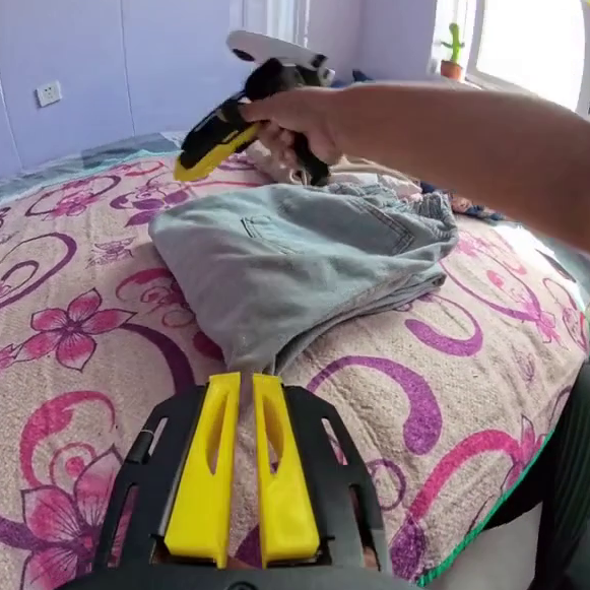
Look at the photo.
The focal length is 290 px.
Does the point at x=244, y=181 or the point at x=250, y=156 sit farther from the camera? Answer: the point at x=250, y=156
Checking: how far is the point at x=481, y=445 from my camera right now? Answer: 25.3 centimeters
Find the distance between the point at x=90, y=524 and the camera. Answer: 12.5 centimeters
